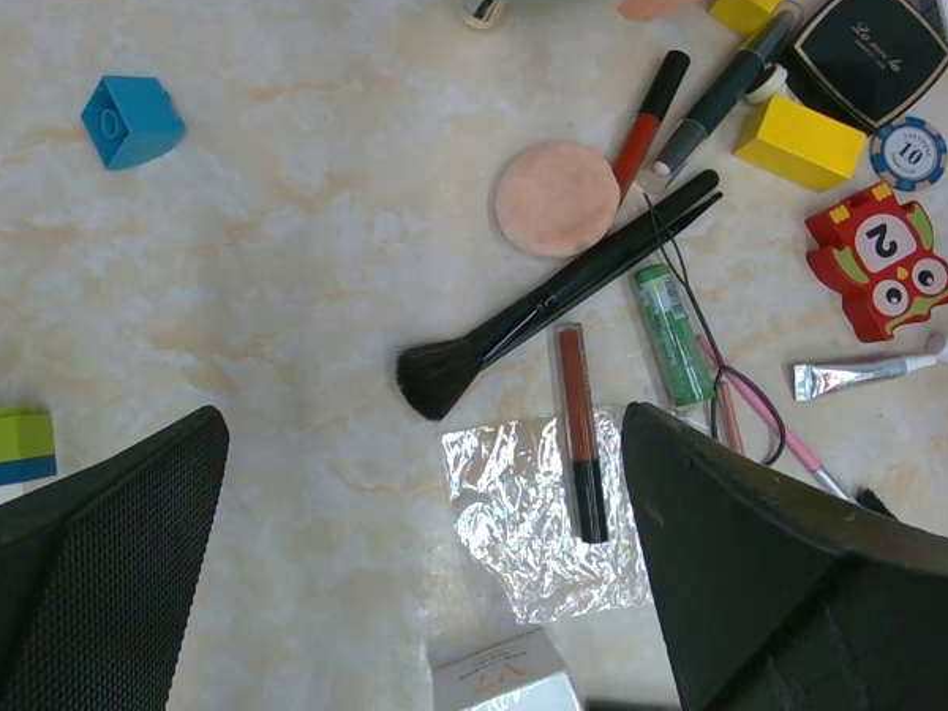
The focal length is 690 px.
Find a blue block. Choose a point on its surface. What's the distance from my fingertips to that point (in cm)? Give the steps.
Where the fingertips would meet: pixel (423, 421), depth ≈ 14.9 cm
Blue block: pixel (135, 127), depth ≈ 31.0 cm
Ahead = object depth - fingertip depth = 31.0 - 14.9 = 16.1 cm
Right of the fingertips ≈ -13.2 cm
Down from the fingertips ≈ -11.3 cm
Distance = sqrt(ahead^2 + right^2 + down^2) = sqrt(16.1^2 + (-13.2)^2 + (-11.3)^2) = 23.7 cm
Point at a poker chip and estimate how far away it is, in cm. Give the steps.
Pixel: (907, 149)
Opposite edges: (883, 128), (936, 180)
Size in the image = sqrt((936 - 883)^2 + (180 - 128)^2) = 74 px
True size ≈ 3.8 cm
Depth = focal length * true size / size in the image = 690 * 3.8 / 74 = 35.4 cm
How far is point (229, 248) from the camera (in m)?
0.336
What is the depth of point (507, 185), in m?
0.337
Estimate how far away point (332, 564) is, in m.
0.322
